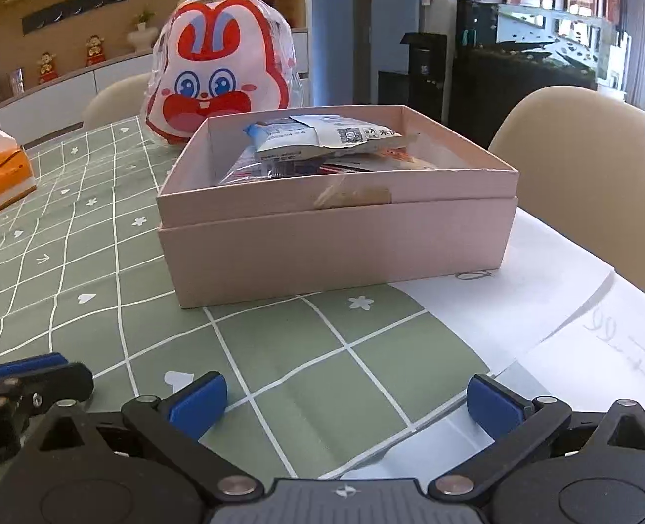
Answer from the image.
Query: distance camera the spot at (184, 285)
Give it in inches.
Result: 7.4in
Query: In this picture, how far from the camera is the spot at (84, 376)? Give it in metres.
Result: 0.138m
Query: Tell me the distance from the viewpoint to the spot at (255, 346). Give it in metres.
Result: 0.170m
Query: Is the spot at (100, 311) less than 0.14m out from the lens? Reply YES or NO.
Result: NO
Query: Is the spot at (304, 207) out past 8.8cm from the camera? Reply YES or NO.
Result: YES
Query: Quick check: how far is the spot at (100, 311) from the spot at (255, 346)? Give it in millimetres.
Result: 109mm
